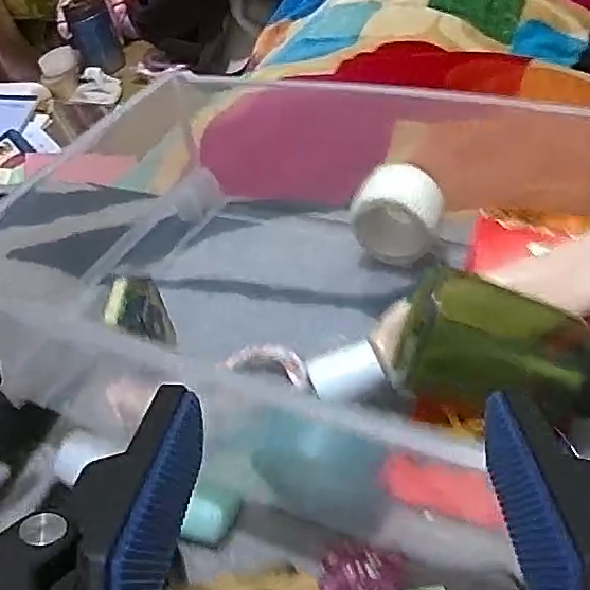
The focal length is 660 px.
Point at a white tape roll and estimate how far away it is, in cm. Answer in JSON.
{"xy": [399, 207], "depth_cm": 26.8}
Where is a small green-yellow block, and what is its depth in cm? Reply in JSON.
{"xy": [140, 313], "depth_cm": 24.2}
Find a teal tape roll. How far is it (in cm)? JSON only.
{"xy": [315, 456], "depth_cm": 16.2}
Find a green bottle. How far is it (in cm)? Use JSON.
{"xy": [489, 334], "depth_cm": 19.0}
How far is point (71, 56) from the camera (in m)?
1.064
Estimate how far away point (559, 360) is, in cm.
18.8
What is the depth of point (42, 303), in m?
0.259
